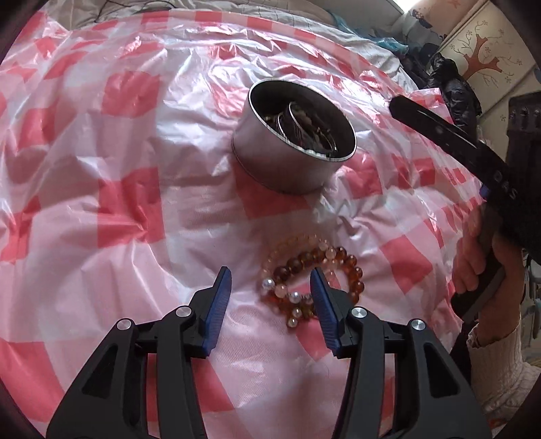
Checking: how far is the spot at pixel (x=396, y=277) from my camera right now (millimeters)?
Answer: Approx. 167 mm.
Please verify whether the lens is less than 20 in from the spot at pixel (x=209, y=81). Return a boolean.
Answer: True
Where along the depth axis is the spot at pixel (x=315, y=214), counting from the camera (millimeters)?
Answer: Approx. 167 mm.
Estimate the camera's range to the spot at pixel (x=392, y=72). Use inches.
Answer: Approx. 24.0 in.
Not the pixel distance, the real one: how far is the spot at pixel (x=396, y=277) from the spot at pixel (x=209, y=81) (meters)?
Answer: Approx. 0.272 m.
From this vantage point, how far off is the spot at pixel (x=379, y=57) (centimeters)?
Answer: Approx. 56.8 cm.
